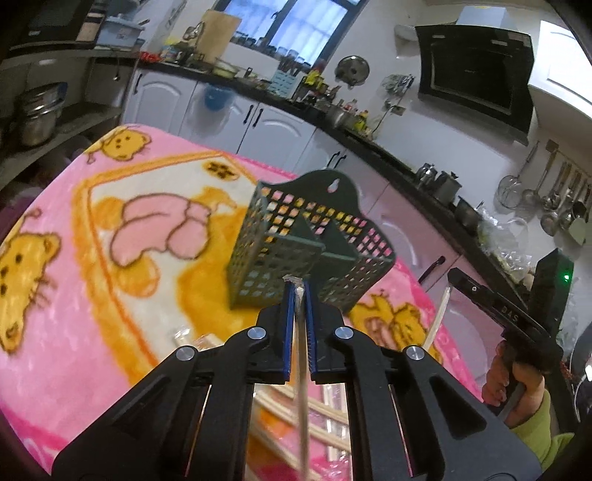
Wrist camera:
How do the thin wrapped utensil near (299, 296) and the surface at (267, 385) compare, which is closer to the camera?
The thin wrapped utensil near (299, 296).
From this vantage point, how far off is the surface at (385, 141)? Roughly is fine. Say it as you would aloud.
One hundred fifty-five centimetres.
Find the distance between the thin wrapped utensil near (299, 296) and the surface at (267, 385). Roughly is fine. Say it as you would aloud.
Thirteen centimetres.
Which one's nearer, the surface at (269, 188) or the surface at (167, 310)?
The surface at (167, 310).
